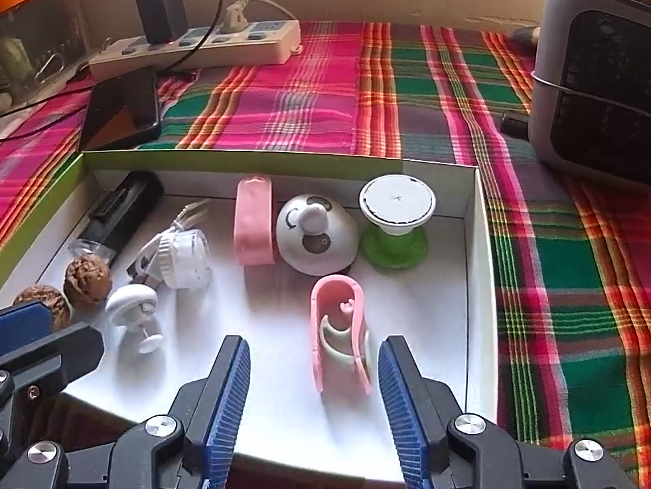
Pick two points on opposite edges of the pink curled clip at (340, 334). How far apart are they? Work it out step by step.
Physical size ≈ 2.2 cm
Edges: (311, 336), (366, 333)
Size in pixels = √((366 − 311)² + (336 − 333)²) = 55 px
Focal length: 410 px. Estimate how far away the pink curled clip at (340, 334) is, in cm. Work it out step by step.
Distance = focal length × physical size / size in pixels = 410 × 2.2 / 55 = 16.4 cm
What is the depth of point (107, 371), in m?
0.168
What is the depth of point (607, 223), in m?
0.199
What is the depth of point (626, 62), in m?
0.161
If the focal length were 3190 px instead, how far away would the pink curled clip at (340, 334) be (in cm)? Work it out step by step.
Distance = focal length × physical size / size in pixels = 3190 × 2.2 / 55 = 127.6 cm
